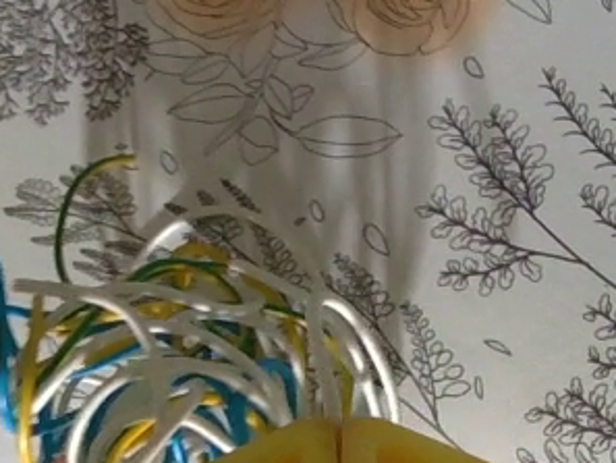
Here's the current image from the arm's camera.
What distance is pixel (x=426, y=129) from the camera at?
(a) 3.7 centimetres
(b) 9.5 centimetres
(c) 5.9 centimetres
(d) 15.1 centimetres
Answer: d
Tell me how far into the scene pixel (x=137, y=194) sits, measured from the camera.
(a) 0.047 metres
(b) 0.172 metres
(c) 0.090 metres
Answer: b
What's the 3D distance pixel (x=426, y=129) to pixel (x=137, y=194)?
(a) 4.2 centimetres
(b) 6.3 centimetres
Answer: b
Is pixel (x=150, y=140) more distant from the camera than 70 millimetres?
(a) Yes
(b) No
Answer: a
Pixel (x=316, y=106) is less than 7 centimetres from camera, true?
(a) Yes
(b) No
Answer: b
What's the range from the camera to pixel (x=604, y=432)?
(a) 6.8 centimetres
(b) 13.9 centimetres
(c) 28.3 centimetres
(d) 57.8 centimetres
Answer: b
